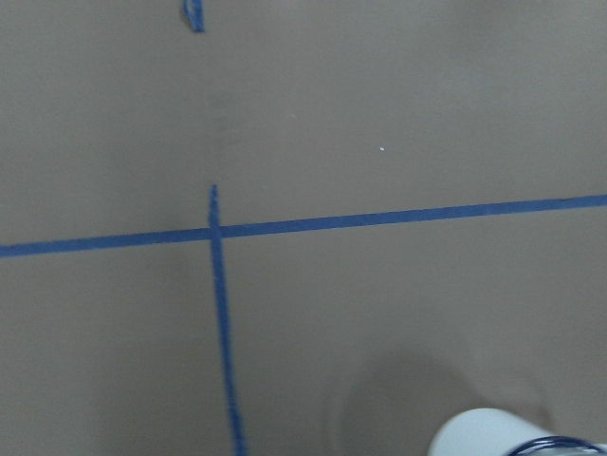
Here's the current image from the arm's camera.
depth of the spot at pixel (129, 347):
356 millimeters.
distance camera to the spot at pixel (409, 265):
371 millimeters.
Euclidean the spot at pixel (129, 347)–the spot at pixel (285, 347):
126 millimeters.
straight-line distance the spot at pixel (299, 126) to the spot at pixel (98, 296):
221 millimeters.
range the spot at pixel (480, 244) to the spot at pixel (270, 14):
276 millimeters.
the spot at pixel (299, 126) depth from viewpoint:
387 millimeters.
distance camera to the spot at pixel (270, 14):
400 millimeters.
